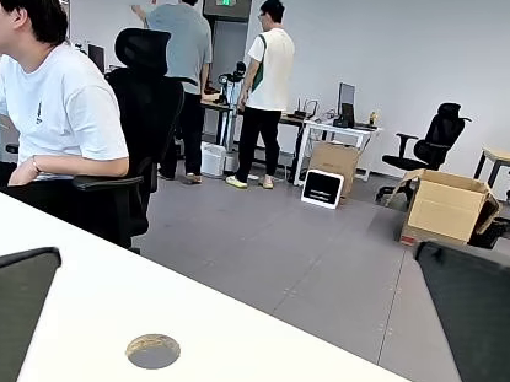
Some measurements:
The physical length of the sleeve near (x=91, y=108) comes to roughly 0.200 m.
